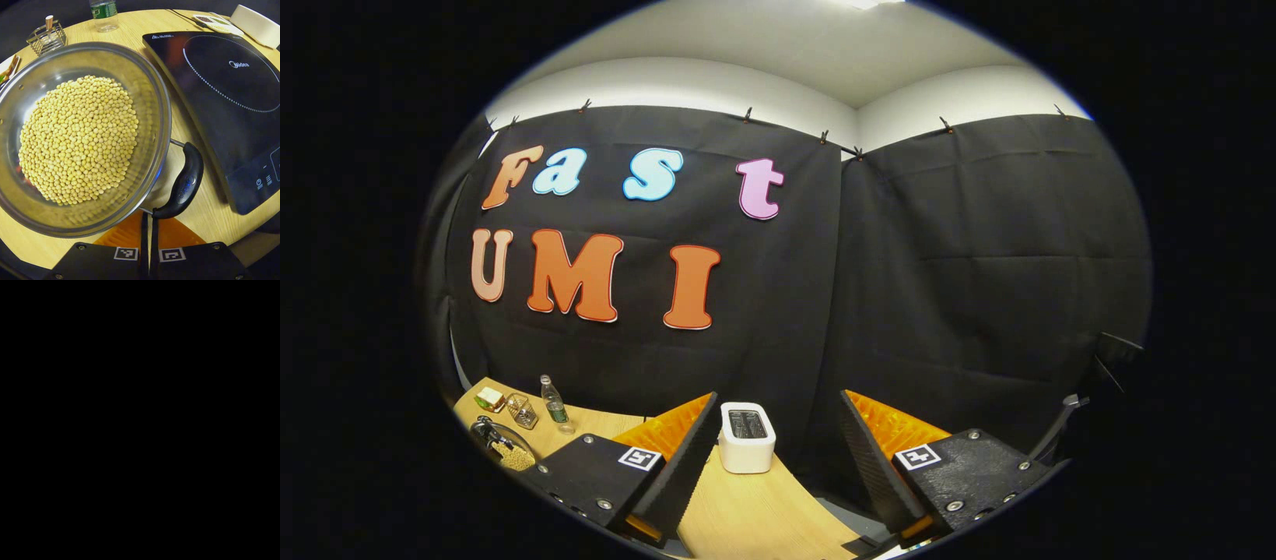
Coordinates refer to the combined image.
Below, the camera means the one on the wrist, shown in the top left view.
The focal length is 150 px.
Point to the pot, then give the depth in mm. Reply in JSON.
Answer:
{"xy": [75, 138], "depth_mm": 176}

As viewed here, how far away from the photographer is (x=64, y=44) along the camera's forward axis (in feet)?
0.832

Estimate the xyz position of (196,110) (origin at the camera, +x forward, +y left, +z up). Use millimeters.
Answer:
(152, -63, 37)

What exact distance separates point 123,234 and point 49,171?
5.37 inches

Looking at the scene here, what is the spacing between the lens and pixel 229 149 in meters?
0.135

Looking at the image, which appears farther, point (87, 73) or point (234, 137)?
point (87, 73)

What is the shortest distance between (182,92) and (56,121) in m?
0.172

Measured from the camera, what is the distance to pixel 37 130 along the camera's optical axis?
177mm

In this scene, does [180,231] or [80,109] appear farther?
[80,109]

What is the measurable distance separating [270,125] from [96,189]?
24.5cm

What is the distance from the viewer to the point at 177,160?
0.178 meters

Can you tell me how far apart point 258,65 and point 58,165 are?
1.245 feet

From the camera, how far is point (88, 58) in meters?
0.171

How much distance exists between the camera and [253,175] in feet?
0.407

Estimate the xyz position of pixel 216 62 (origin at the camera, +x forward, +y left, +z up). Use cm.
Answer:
(17.4, -11.6, 14.0)

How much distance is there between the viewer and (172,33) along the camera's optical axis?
0.199 metres

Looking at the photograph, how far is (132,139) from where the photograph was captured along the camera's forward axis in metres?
0.175
